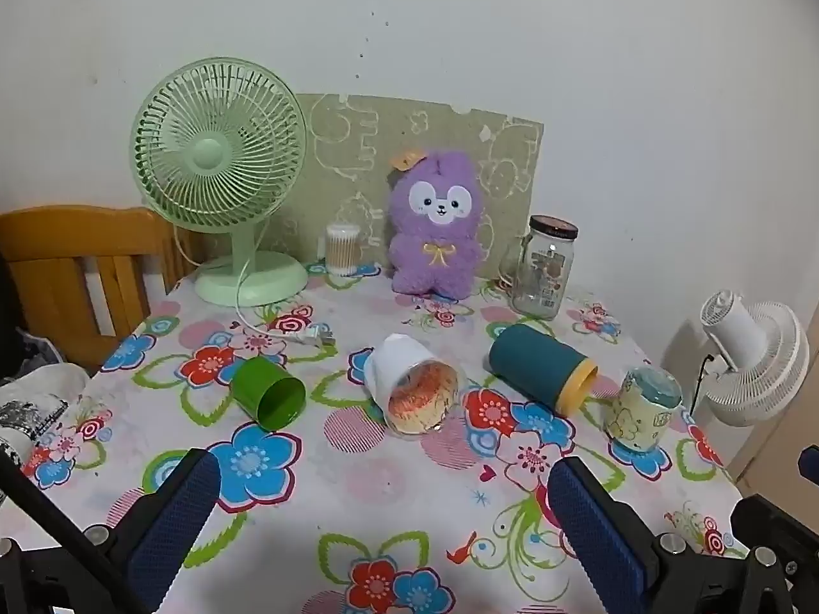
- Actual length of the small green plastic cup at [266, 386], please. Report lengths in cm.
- 7.0 centimeters
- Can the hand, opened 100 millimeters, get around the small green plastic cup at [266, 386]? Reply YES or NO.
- YES
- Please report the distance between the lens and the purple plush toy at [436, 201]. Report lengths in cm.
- 53.5 centimeters
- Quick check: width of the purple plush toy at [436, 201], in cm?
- 12.1 centimeters
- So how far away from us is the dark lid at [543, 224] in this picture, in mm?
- 490 millimeters
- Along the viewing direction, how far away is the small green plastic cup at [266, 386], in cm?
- 30.9 centimeters
